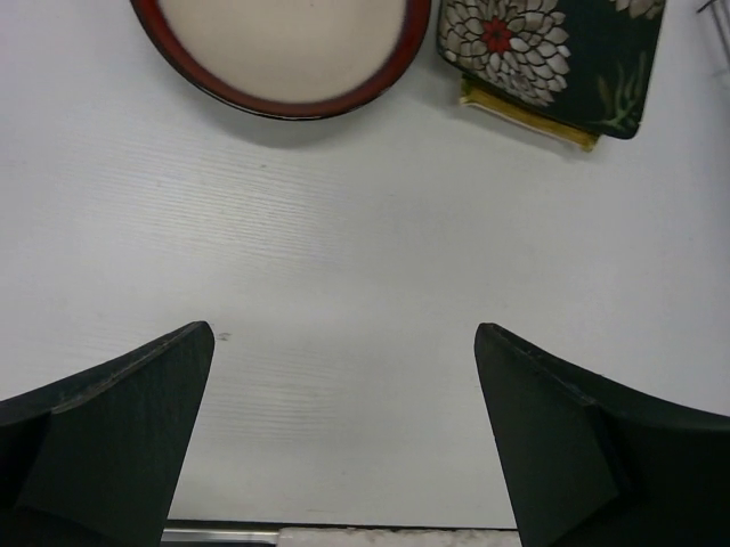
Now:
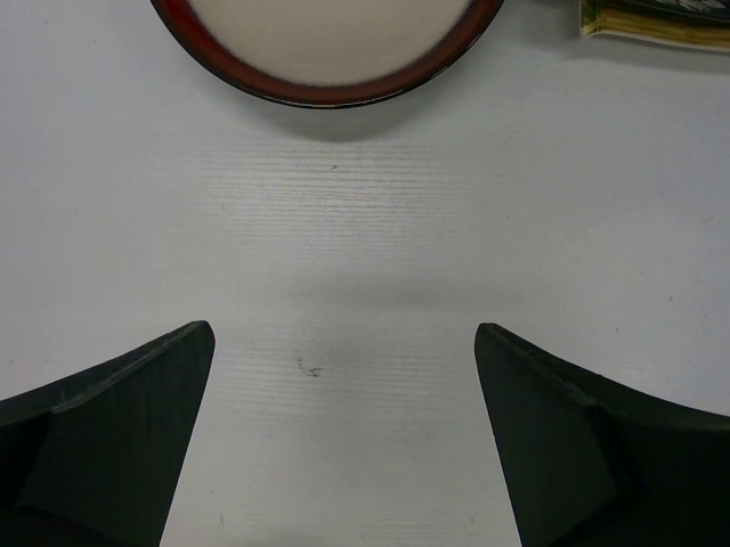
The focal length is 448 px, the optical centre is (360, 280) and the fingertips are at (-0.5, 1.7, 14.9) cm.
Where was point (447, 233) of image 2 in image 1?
[348, 233]
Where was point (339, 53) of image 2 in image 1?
[279, 76]
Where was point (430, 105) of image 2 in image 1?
[345, 132]
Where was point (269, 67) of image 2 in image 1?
[221, 74]
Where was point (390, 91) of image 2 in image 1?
[317, 114]
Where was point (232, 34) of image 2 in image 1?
[194, 41]
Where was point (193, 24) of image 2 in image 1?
[163, 26]
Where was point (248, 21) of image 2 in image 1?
[207, 33]
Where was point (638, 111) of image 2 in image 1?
[494, 165]
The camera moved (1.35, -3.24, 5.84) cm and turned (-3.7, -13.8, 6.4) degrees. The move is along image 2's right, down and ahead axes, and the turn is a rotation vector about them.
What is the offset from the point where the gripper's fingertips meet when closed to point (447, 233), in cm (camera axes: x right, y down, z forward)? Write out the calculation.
Same point in image 1: (348, 233)
Lens distortion: small
Corrected for the turn = (348, 233) rotated by (3.7, 13.8, -6.4) degrees = (451, 198)
Parallax in y = 198 - 233 = -35 px
Pixels from centre = 198 - 280 = -82 px
Depth = (focal length · move down - pixels from centre · move ahead) / parallax = (448 · (-3.24) - (-82) · 5.84) / (-35) = (-1451.52 - (-478.88)) / (-35) = -972.64 / (-35) = 27.8 cm
Right of the camera = (x - centre x) · depth / focal length = (447 - 360) · 27.8 / 448 = 5.4 cm
Down from the camera = (y - centre y) · depth / focal length = (233 - 280) · 27.8 / 448 = -2.9 cm
Offset = (right, down, depth) - fingertips = (5.4, -2.9, 27.8) - (-0.5, 1.7, 14.9) = (5.9, -4.6, 12.9) cm
Between the fingers? no
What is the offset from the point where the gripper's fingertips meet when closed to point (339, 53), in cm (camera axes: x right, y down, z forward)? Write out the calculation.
Same point in image 1: (279, 76)
Lens distortion: small
Corrected for the turn = (279, 76) rotated by (3.7, 13.8, -6.4) degrees = (363, 49)
Parallax in x = 363 - 339 = 24 px
Pixels from centre = 363 - 360 = 3 px
Depth = (focal length · move right - pixels from centre · move ahead) / parallax = (448 · 1.35 - 3 · 5.84) / 24 = (604.8 - 17.52) / 24 = 587.28 / 24 = 24.5 cm
Right of the camera ≈ -1.2 cm
Down from the camera ≈ -12.6 cm
Offset = (right, down, depth) - fingertips = (-1.2, -12.6, 24.5) - (-0.5, 1.7, 14.9) = (-0.7, -14.3, 9.6) cm
Between the fingers? no
